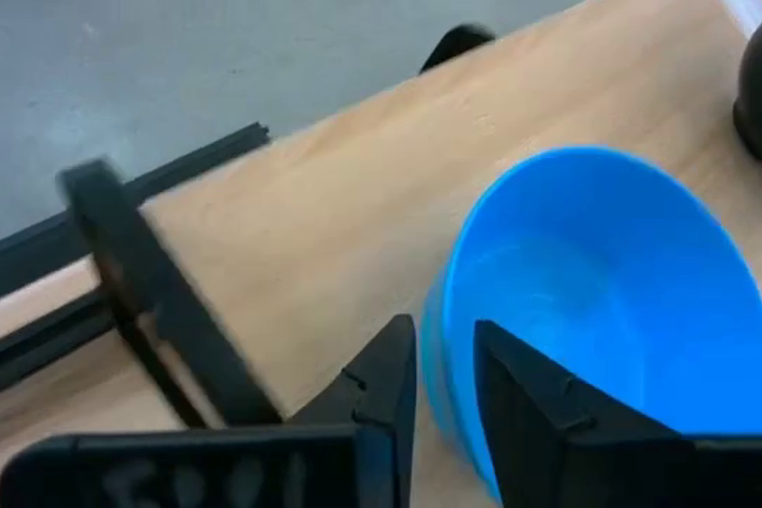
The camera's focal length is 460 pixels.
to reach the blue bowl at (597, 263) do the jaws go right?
yes

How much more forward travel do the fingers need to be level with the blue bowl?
approximately 0.071 meters

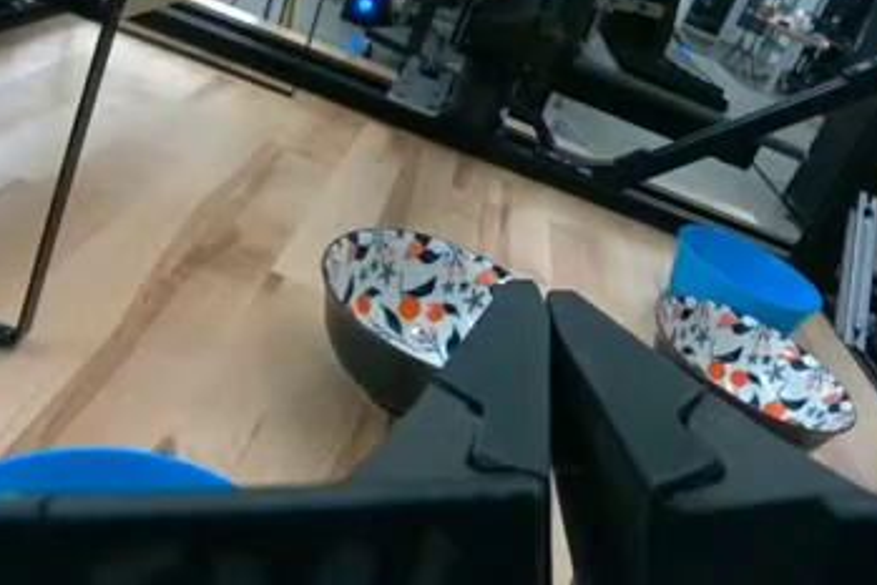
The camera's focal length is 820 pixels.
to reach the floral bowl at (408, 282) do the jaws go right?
no

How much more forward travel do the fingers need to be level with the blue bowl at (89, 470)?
approximately 0.104 meters

